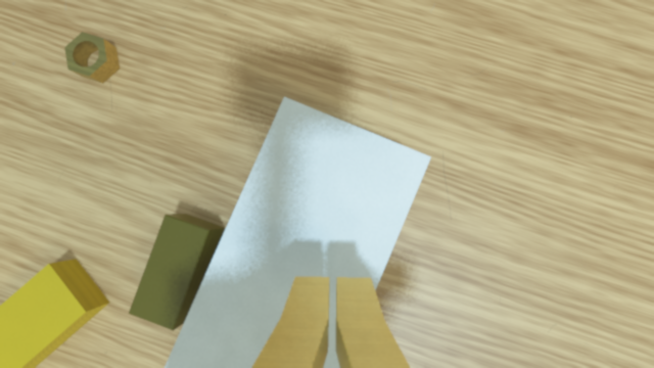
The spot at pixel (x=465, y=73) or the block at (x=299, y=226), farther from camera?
the spot at pixel (x=465, y=73)
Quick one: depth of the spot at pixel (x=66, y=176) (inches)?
approximately 7.1 in
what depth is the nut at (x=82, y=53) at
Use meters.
approximately 0.179 m
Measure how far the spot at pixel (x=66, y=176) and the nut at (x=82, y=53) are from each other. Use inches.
approximately 2.4 in
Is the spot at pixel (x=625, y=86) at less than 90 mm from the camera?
nope
